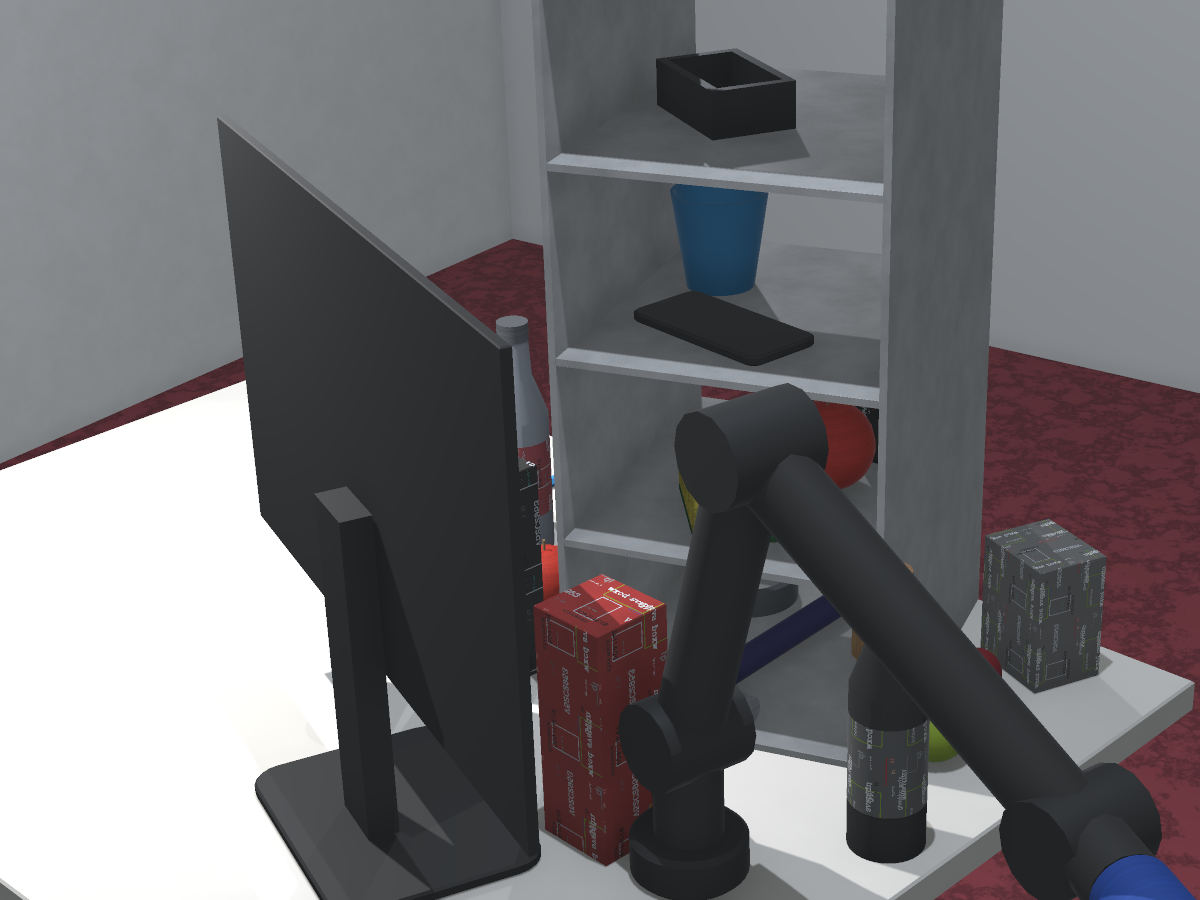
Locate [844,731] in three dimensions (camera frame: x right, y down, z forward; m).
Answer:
(0.200, 0.230, 1.795)

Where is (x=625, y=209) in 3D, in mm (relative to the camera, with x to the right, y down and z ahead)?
(21, -198, 1804)

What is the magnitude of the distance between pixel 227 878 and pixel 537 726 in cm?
30.5

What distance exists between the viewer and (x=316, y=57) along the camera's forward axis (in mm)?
5020

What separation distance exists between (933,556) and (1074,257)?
10.046 feet

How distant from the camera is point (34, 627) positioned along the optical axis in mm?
2017

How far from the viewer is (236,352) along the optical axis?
16.508 ft

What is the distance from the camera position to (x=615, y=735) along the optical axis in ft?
5.278

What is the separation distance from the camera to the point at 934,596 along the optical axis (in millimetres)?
1840

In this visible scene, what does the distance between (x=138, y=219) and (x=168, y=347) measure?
311 mm

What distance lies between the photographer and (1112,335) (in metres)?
4.753

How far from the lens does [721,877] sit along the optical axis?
5.237 feet

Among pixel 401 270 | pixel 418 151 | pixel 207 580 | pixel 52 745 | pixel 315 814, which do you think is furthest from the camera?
pixel 418 151

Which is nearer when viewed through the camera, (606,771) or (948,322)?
(606,771)

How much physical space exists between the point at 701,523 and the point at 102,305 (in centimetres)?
343.7

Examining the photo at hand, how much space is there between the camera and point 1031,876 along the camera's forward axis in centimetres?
137.5
